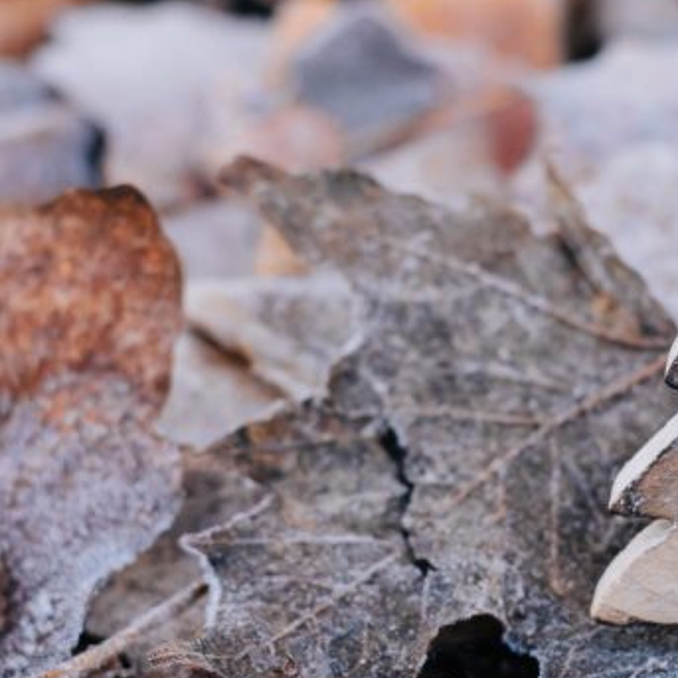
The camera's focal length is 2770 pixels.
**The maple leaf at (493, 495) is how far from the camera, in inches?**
~14.1 in

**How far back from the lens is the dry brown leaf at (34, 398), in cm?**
~38.1 cm

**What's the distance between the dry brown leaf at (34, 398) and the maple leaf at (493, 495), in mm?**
~68 mm

